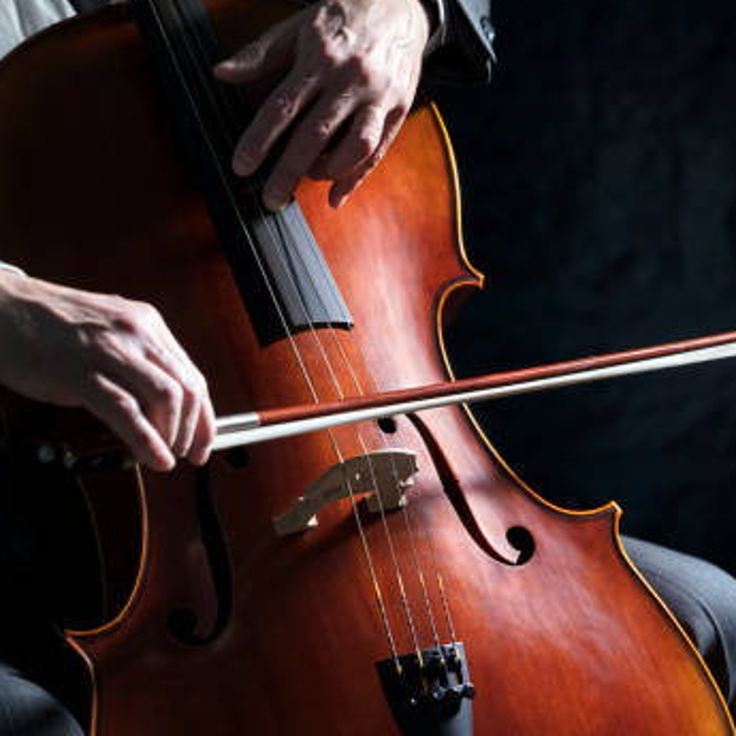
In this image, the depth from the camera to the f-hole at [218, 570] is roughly 918 millimetres.
